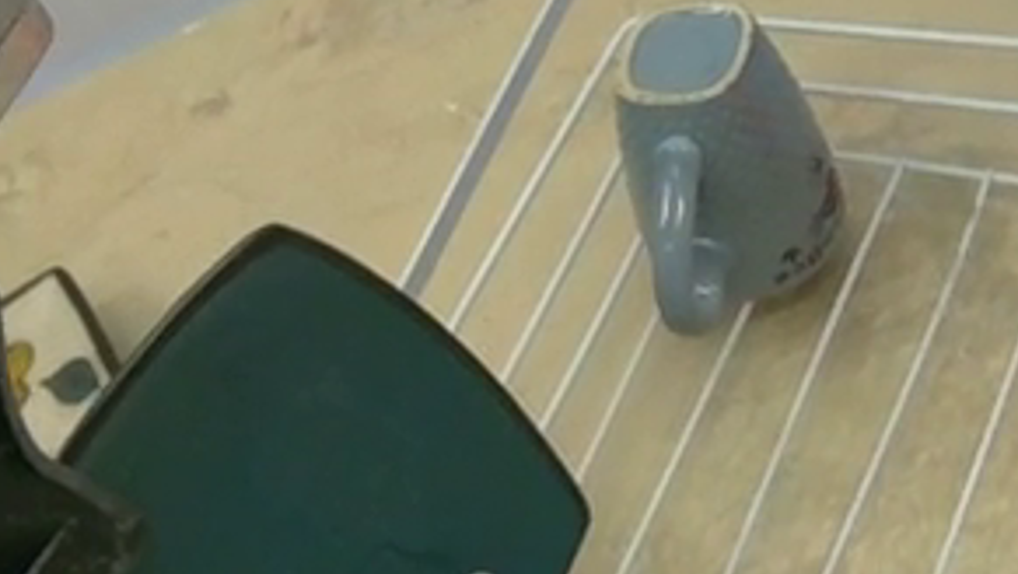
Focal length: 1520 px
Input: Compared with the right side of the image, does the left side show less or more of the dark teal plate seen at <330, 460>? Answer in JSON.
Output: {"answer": "more"}
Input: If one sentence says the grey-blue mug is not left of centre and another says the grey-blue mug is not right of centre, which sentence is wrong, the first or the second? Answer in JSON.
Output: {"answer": "the second"}
